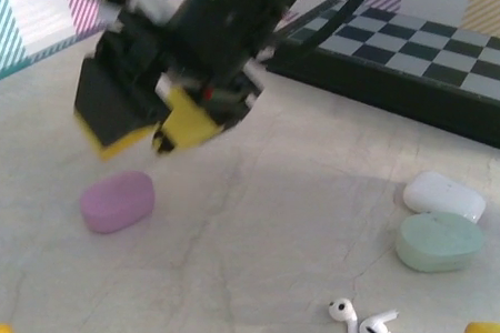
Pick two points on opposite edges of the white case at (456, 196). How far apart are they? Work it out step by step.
Real span ≈ 6.2 cm
Edge pixels: (405, 188), (486, 202)
Apparent span = √((486 - 405)² + (202 - 188)²) = 82 px
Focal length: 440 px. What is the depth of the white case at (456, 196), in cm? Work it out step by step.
Depth = focal length × real span / apparent span = 440 × 6.2 / 82 = 33.3 cm
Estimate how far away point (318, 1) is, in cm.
70.1
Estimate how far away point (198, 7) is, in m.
0.257
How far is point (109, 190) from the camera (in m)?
0.339
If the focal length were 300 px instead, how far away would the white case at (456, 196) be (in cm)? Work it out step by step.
Depth = focal length × real span / apparent span = 300 × 6.2 / 82 = 22.7 cm
